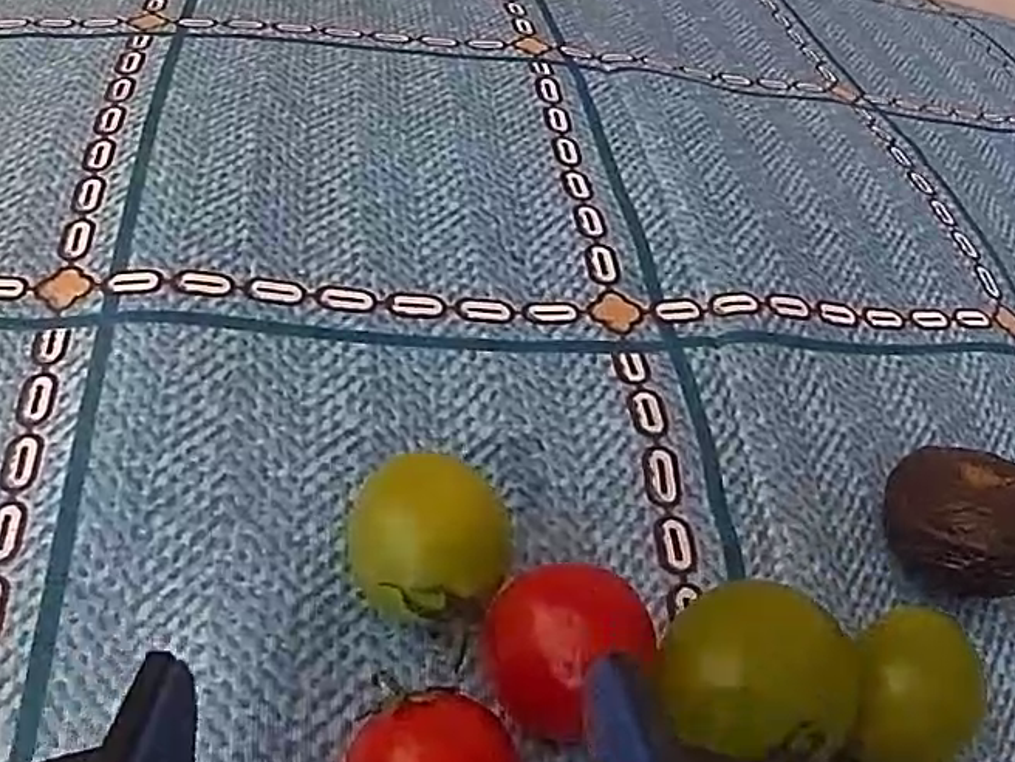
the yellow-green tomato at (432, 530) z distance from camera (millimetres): 153
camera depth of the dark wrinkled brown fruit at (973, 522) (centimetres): 16
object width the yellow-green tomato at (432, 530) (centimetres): 3
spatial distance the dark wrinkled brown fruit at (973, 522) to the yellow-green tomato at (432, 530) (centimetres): 11
